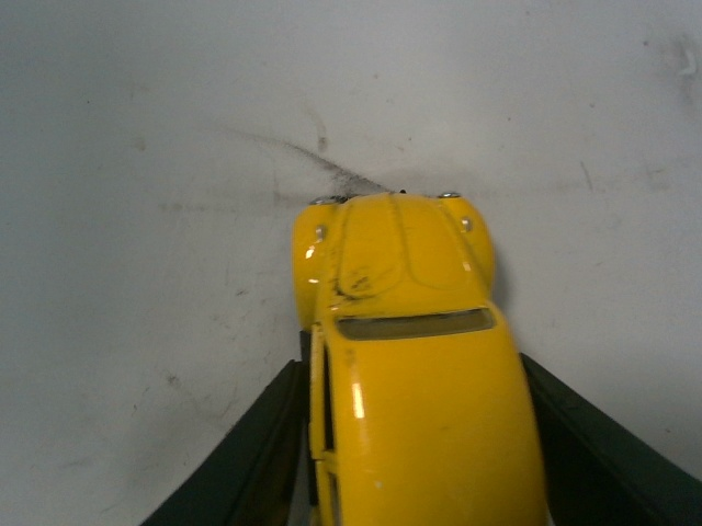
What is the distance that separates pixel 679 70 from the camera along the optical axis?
0.156 m

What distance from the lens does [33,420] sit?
103mm

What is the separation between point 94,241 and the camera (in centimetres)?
11.8

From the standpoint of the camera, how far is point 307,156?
0.436 ft

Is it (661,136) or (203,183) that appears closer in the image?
(203,183)

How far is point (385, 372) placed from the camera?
7.6 centimetres

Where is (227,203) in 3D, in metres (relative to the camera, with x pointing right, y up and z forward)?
(-0.036, 0.019, 0.125)

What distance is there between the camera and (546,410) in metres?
0.082

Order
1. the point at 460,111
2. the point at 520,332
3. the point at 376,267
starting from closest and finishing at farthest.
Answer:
the point at 376,267
the point at 520,332
the point at 460,111

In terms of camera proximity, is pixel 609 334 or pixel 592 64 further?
pixel 592 64

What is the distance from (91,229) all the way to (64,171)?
0.067ft

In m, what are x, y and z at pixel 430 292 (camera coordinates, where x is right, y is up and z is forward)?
(0.016, -0.005, 0.090)

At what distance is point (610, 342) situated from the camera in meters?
0.123

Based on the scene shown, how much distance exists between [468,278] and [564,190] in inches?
2.64

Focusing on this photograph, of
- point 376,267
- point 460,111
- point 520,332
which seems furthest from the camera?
point 460,111

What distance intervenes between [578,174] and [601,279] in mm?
35

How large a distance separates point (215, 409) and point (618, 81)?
16.9 cm

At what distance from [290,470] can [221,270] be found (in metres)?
0.057

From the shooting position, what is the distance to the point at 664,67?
0.156 meters

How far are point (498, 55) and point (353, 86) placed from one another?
0.054 metres

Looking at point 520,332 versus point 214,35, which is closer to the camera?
point 520,332

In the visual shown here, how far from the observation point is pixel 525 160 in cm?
14.0

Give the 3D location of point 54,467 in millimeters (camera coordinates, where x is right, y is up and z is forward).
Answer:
(-69, -47, 101)
